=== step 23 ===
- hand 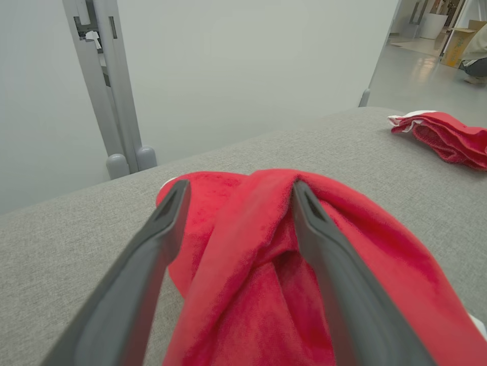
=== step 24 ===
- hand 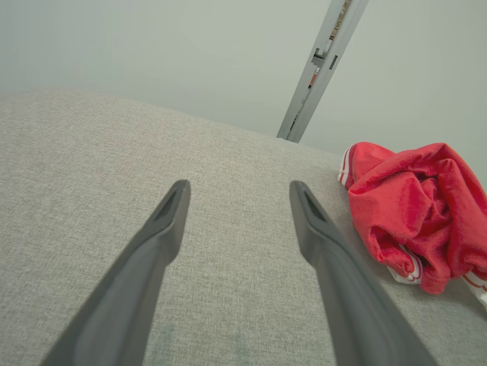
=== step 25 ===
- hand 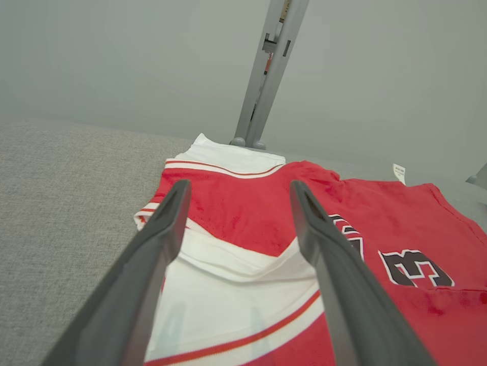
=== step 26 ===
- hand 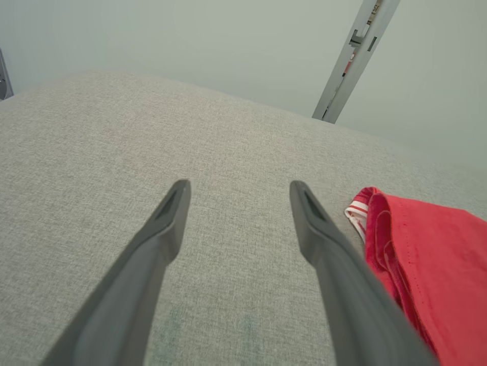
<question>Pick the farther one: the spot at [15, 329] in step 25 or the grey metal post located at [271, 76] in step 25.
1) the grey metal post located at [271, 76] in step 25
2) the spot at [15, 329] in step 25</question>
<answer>1</answer>
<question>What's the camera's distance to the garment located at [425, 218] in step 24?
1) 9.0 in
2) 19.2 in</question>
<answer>1</answer>
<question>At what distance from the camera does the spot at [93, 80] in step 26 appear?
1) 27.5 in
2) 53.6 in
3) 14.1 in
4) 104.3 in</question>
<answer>3</answer>
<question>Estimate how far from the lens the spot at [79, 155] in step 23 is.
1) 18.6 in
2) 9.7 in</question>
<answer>1</answer>
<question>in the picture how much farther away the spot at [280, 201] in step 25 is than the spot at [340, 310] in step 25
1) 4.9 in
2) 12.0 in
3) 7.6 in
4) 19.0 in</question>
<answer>3</answer>
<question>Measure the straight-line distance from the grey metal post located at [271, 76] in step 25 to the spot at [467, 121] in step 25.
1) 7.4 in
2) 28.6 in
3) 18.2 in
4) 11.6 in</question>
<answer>2</answer>
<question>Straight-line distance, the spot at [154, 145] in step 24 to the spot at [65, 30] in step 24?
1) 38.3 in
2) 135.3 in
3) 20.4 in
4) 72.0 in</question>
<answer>3</answer>
